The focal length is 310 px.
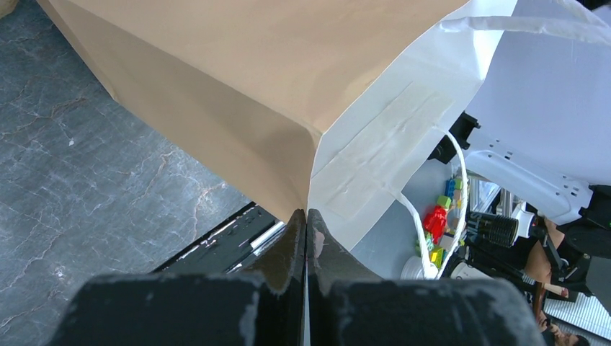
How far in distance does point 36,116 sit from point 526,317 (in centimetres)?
34.6

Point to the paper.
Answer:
(215, 94)

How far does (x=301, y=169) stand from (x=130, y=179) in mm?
268

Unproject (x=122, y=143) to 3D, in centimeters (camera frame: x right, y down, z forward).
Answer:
(-18.7, -3.1, 30.7)

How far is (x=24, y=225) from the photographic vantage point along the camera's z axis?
268mm

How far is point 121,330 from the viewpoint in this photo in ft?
0.098

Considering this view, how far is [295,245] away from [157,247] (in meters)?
0.311

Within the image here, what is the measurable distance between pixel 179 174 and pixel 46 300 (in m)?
0.167

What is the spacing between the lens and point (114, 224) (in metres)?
0.316

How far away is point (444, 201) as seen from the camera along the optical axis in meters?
0.832

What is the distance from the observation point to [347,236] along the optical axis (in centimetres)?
23.0

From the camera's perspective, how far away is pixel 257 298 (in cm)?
3.4

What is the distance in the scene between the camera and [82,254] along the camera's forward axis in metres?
0.302

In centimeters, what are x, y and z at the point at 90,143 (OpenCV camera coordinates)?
(-20.6, -2.8, 28.9)

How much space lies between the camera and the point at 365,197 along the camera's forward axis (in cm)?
24.0

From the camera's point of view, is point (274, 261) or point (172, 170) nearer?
point (274, 261)

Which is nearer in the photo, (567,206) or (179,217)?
(179,217)

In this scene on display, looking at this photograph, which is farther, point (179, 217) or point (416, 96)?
point (179, 217)
